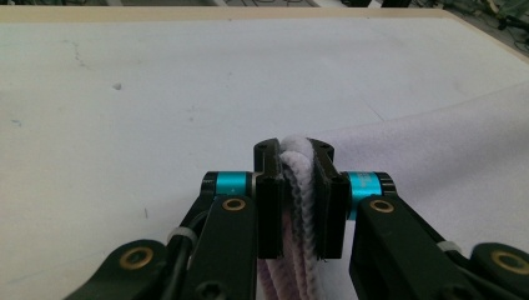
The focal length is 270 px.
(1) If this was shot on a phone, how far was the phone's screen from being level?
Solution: 42°
